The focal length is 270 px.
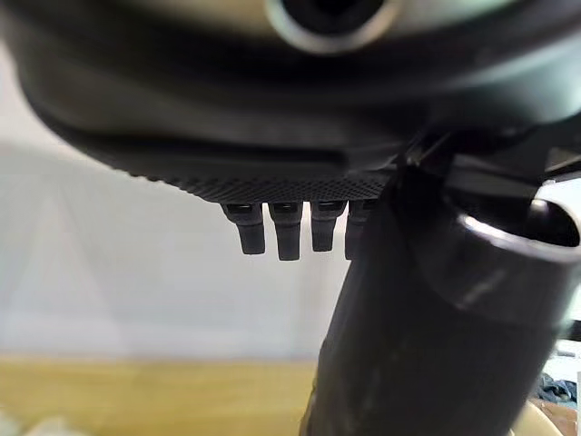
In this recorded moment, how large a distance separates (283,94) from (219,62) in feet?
0.037

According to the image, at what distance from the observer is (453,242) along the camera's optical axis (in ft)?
0.175

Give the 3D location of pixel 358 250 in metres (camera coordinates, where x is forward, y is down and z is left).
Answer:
(0.070, 0.005, -0.014)

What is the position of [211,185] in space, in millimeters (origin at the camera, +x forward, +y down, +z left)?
(75, -12, 25)

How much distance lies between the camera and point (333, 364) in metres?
0.076

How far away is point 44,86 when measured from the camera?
0.157 ft

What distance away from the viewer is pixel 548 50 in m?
0.043

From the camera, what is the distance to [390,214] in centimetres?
6.0

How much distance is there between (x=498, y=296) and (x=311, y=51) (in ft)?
0.178

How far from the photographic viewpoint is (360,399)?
0.228 feet

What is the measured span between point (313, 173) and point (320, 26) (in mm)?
31

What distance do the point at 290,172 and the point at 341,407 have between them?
63 mm

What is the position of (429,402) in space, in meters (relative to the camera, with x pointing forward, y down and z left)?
(0.061, 0.038, -0.028)

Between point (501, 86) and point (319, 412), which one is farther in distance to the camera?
point (319, 412)

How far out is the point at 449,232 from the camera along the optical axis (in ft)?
0.176

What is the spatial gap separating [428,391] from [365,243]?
0.034 meters

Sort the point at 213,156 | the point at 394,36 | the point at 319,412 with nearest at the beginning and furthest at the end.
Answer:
the point at 394,36
the point at 213,156
the point at 319,412

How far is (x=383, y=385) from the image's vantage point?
0.065 m

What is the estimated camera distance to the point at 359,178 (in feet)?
0.232

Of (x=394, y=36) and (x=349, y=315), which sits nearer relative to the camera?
(x=394, y=36)

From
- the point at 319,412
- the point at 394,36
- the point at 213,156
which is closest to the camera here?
the point at 394,36

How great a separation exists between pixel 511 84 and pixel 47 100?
0.081 m
